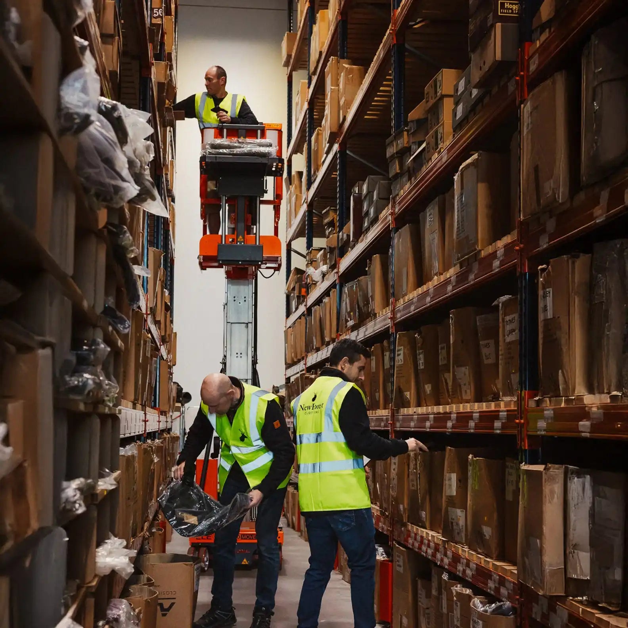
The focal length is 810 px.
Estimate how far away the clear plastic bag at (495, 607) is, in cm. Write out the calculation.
Endpoints: (470, 604), (513, 610)
Real span ≈ 19.9 cm
Span in pixels = √((513 - 470)² + (610 - 604)²) = 43 px
Distance from the camera = focal length × real span / span in pixels = 810 × 19.9 / 43 = 374.9 cm
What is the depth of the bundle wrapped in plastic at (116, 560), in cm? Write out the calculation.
Endpoints: (123, 539), (123, 578)
Real span ≈ 14.1 cm
Span in pixels = 578 - 539 = 39 px
Distance from the camera = focal length × real span / span in pixels = 810 × 14.1 / 39 = 292.8 cm
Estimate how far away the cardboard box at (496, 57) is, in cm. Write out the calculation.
Endpoints: (518, 26), (471, 85)
Real span ≈ 33.8 cm
Span in pixels = √((518 - 471)² + (85 - 26)²) = 75 px
Distance from the camera = focal length × real span / span in pixels = 810 × 33.8 / 75 = 365.0 cm
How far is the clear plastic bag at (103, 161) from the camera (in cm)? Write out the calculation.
Endpoints: (85, 129), (121, 206)
Real span ≈ 24.1 cm
Span in pixels = √((121 - 85)² + (206 - 129)²) = 85 px
Distance from the camera = focal length × real span / span in pixels = 810 × 24.1 / 85 = 229.7 cm
